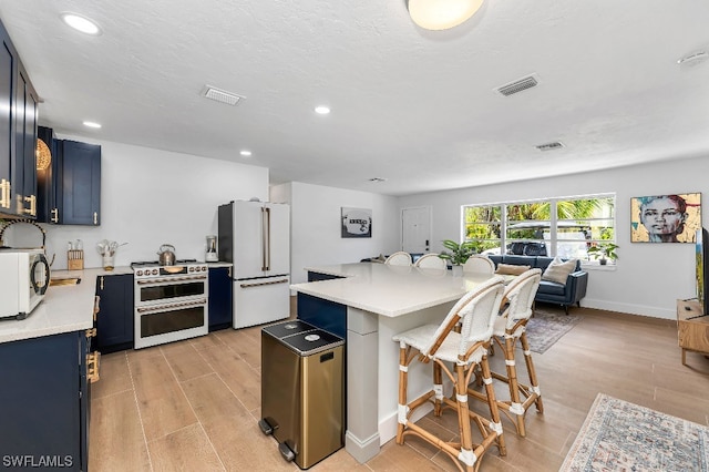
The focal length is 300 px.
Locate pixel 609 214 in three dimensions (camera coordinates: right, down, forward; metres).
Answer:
(4.63, -0.39, 5.44)

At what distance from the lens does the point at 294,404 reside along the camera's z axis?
68.0 inches

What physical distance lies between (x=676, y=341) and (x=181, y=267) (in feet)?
20.3

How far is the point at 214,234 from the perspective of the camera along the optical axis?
180 inches

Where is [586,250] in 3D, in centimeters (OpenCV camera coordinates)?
(442, 28, 570)

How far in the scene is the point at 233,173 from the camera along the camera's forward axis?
476 cm

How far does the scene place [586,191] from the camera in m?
5.54

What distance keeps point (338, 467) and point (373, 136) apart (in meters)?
3.11

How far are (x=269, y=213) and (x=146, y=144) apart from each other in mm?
1758

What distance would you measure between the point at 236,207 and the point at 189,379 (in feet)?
7.12

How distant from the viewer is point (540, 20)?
5.25ft

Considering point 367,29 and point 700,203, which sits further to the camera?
point 700,203

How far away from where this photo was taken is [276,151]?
4145 millimetres

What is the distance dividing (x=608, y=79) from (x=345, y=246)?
19.1ft

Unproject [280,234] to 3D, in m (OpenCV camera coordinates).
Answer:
(-1.12, -0.03, 4.57)

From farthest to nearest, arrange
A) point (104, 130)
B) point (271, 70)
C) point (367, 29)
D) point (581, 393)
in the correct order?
point (104, 130) → point (581, 393) → point (271, 70) → point (367, 29)

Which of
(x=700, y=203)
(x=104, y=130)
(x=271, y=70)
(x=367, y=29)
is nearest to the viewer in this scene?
(x=367, y=29)

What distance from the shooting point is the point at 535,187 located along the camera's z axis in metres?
6.18

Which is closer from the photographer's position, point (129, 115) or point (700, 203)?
point (129, 115)

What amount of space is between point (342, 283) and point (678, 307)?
3966 mm

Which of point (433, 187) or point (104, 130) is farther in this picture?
point (433, 187)

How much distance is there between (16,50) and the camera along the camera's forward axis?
1.86 m

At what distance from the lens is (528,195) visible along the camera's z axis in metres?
6.28
